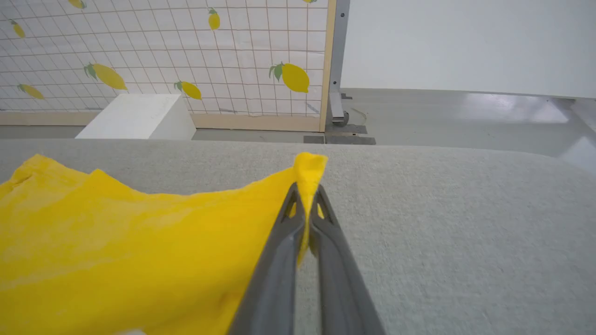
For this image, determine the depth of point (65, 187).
20.1 cm
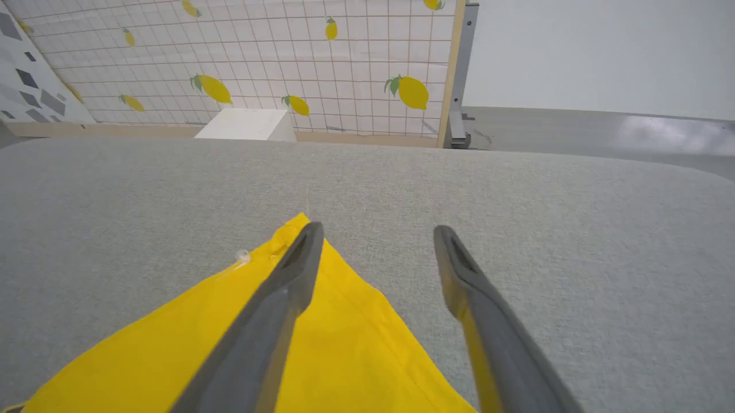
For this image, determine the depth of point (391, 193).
27.0 cm
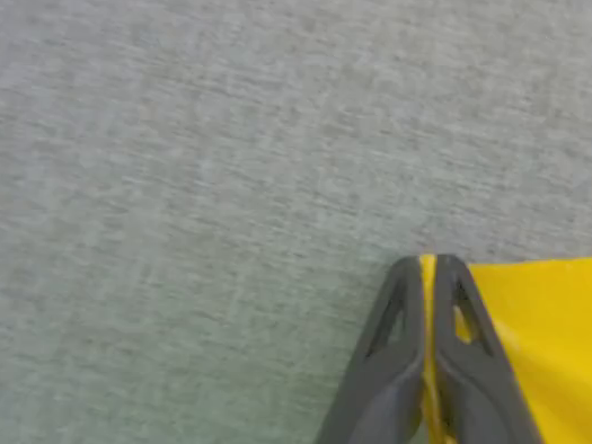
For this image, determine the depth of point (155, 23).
11.8 cm
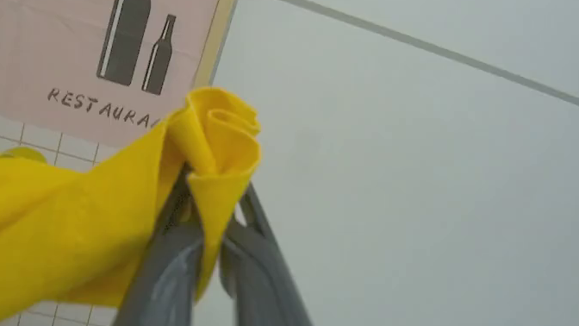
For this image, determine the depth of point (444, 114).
84.9 cm
